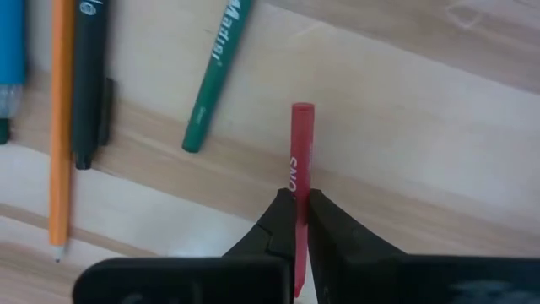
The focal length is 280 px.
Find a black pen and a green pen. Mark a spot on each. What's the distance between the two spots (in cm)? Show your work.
Black pen: at (89, 76), depth ≈ 10.9 cm
Green pen: at (218, 72), depth ≈ 10.6 cm
Difference across the image ≈ 5.2 cm
Depth difference = 10.9 - 10.6 = 0.3 cm
Straight-line distance = sqrt(difference across the image^2 + depth difference^2) = sqrt(5.2^2 + 0.3^2) = 5.2 cm
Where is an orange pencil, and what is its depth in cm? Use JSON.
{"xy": [60, 118], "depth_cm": 11.8}
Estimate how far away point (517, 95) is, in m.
0.10
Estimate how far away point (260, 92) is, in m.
0.11
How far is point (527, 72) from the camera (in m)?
0.10
